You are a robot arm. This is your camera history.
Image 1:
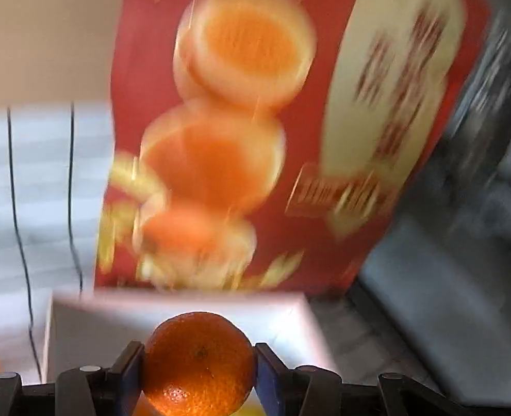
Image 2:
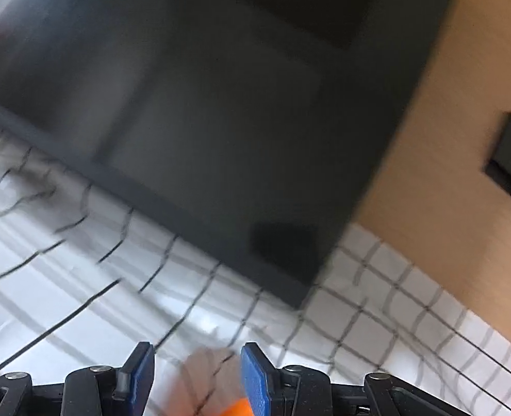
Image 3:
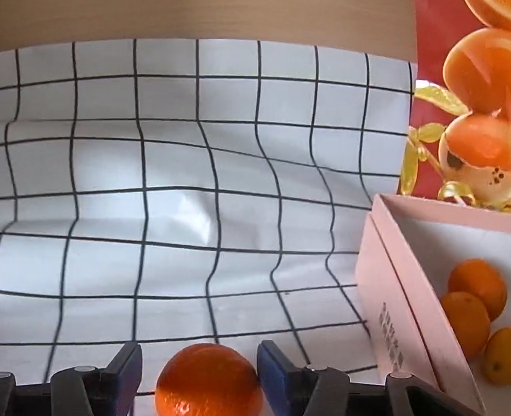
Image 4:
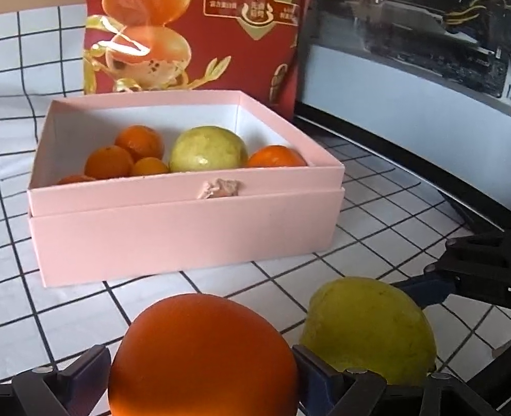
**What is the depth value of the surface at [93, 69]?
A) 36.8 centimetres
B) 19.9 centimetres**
A) 36.8 centimetres

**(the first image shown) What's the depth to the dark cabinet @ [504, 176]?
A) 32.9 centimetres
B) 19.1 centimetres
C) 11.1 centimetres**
A) 32.9 centimetres

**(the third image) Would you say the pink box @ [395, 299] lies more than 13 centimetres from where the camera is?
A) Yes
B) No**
A) Yes

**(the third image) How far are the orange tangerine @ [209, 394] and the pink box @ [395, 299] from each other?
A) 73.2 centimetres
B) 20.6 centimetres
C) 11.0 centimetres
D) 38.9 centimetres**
C) 11.0 centimetres

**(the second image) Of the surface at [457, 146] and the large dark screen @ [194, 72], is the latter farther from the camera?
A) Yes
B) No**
B) No

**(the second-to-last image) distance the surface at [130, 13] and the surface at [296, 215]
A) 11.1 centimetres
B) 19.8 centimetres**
B) 19.8 centimetres

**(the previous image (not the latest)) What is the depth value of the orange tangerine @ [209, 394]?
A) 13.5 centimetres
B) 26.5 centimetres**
A) 13.5 centimetres

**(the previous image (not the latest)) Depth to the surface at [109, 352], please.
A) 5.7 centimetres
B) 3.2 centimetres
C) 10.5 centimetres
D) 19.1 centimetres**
D) 19.1 centimetres

